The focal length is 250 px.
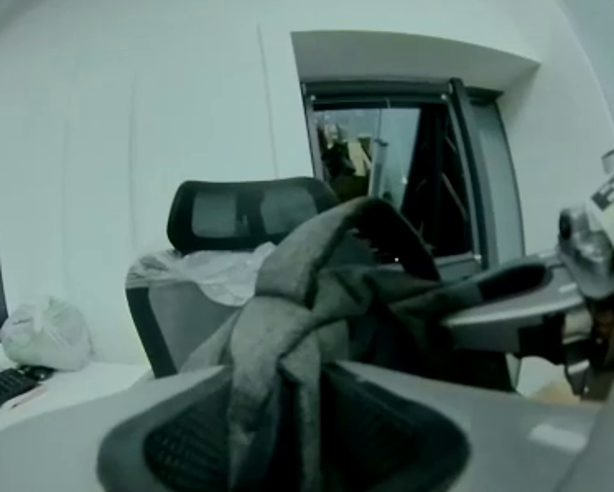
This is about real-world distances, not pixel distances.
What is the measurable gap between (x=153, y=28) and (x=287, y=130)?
791 mm

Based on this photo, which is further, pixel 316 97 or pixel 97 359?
pixel 316 97

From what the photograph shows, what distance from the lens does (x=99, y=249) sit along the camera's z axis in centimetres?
69.7

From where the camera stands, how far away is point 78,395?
435 millimetres

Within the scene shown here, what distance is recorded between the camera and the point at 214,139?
739 millimetres

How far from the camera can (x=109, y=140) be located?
705 mm

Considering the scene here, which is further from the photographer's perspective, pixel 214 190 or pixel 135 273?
pixel 214 190

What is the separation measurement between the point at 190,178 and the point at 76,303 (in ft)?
2.15

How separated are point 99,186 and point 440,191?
5.441 feet

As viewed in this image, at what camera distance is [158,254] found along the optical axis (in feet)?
1.43

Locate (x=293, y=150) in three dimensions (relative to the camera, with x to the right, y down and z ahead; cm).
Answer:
(-3.7, -30.4, 76.0)

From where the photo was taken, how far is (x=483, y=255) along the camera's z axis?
3.711 feet

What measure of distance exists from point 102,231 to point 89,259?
0.394 feet

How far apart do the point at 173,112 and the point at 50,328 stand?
34.20 inches

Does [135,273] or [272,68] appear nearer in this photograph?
[135,273]

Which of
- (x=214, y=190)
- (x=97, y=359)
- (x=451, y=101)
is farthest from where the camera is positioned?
(x=451, y=101)

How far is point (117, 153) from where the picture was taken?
708 millimetres

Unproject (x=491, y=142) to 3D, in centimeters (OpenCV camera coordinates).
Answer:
(112.1, -60.8, 128.8)

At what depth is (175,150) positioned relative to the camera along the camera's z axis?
727 millimetres

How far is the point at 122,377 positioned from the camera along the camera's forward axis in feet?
1.89

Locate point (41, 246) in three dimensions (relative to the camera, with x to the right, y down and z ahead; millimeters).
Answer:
(-1061, 3, 672)

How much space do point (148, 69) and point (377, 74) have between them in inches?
40.58

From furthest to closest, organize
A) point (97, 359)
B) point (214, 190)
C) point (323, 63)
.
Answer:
point (323, 63) → point (97, 359) → point (214, 190)
